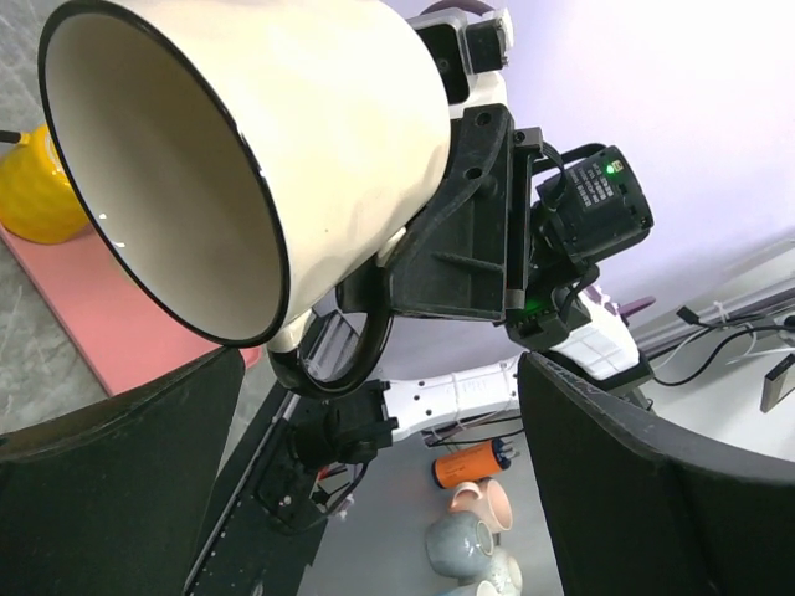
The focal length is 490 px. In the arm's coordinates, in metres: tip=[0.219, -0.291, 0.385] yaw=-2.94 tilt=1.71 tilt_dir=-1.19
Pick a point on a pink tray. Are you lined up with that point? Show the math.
Pink tray: at (131, 342)
Going straight down, the gripper lands at: (325, 387)
Offset right in the picture ≈ 0.019 m, after correcting for the viewing angle (in raw pixels, the point is left of the landing spot)
Offset up in the picture ≈ 0.261 m
Picture right, in the arm's axes = (cos(yaw), sin(yaw)) = (cos(-2.94), sin(-2.94)) = (-0.980, -0.200)
Picture up, in the arm's axes = (-sin(yaw), cos(yaw)) = (0.200, -0.980)
Move = offset right × picture right + offset up × picture up = 0.019 × (-0.980, -0.200) + 0.261 × (0.200, -0.980) = (0.034, -0.260) m
Goal = tip + move = (0.219, -0.291) + (0.034, -0.260) = (0.253, -0.551) m
Length of the move = √(0.034² + (-0.260)²) = 0.262 m
Lined up (within 0.02 m)? 0.262 ≥ 0.02, so no
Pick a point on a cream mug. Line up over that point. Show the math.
Cream mug: at (252, 148)
Going straight down, the gripper lands at: (325, 387)
Offset right in the picture ≈ -0.069 m
Offset up in the picture ≈ -0.014 m, after correcting for the viewing angle (in raw pixels, the point is above the landing spot)
Picture right, in the arm's axes = (cos(yaw), sin(yaw)) = (cos(-2.94), sin(-2.94)) = (-0.980, -0.200)
Picture up, in the arm's axes = (-sin(yaw), cos(yaw)) = (0.200, -0.980)
Move = offset right × picture right + offset up × picture up = -0.069 × (-0.980, -0.200) + (-0.014) × (0.200, -0.980) = (0.065, 0.028) m
Goal = tip + move = (0.219, -0.291) + (0.065, 0.028) = (0.284, -0.263) m
Length of the move = √(0.065² + 0.028²) = 0.071 m
Lined up already (within 0.02 m)? 0.071 ≥ 0.02, so no
